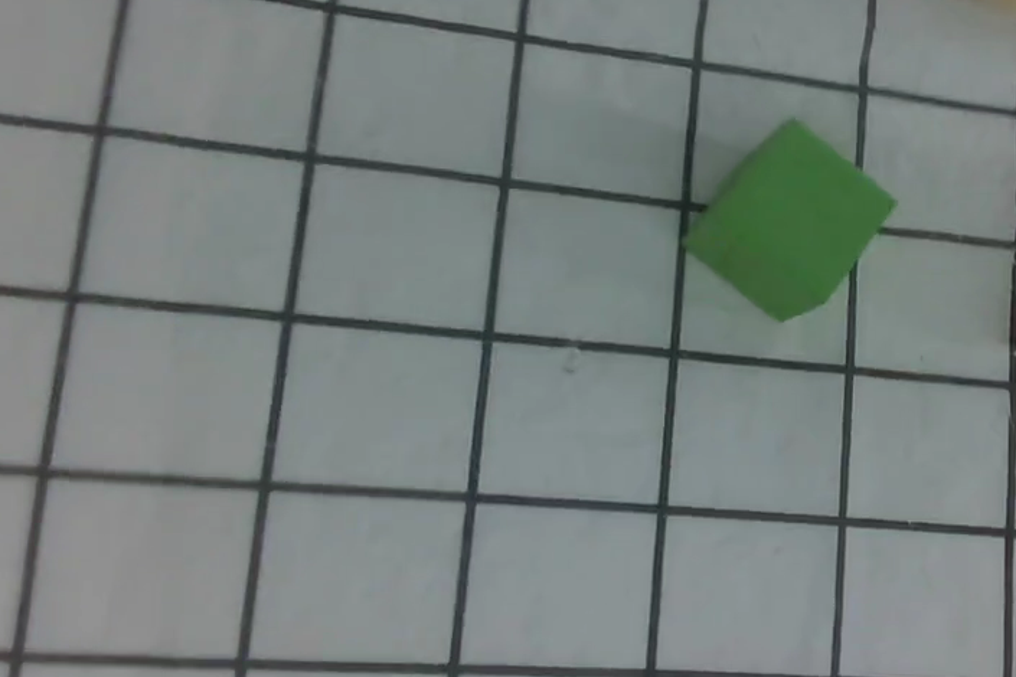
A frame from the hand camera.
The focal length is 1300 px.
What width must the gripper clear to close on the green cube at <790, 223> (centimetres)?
3.6 centimetres
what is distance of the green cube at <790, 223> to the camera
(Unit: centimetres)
31.0 centimetres
